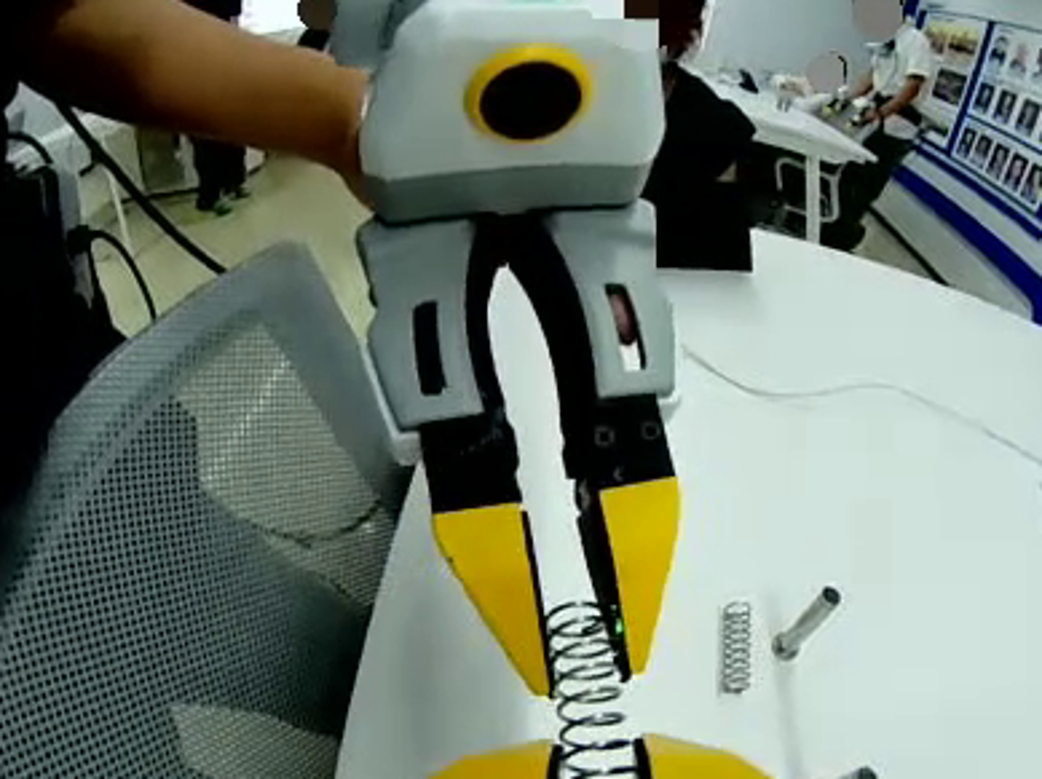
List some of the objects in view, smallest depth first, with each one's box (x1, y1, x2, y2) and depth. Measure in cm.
- silver metal spring: [718, 602, 753, 693]; 29.4 cm
- silver metal rod: [771, 586, 841, 661]; 29.4 cm

